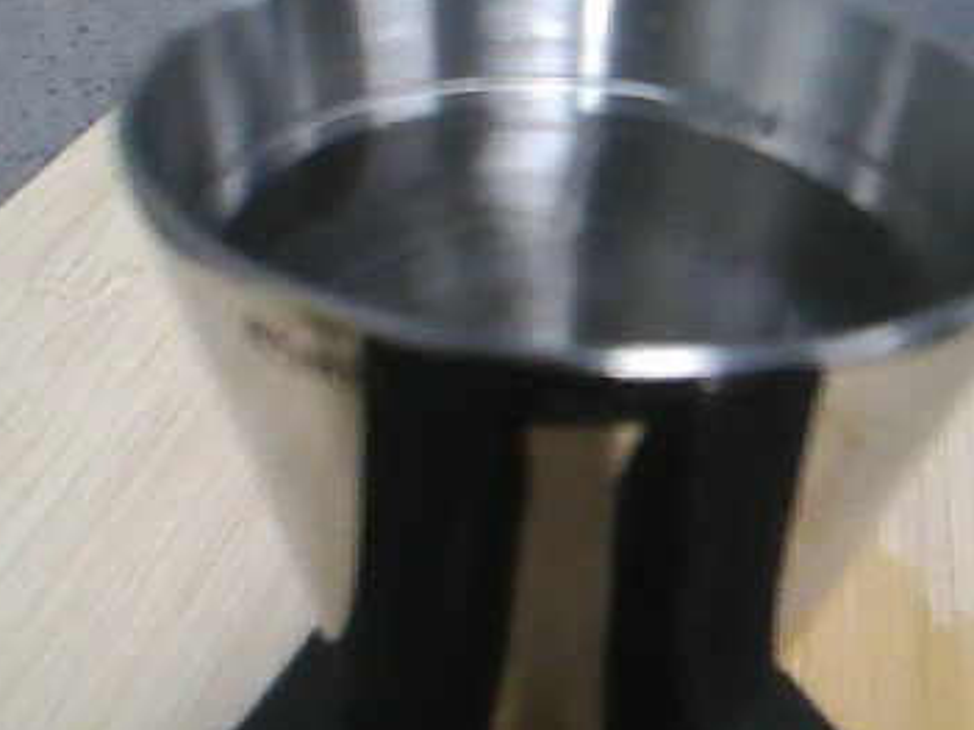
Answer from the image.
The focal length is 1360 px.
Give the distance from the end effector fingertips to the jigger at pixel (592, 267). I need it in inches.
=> Around 1.4in to the jigger at pixel (592, 267).
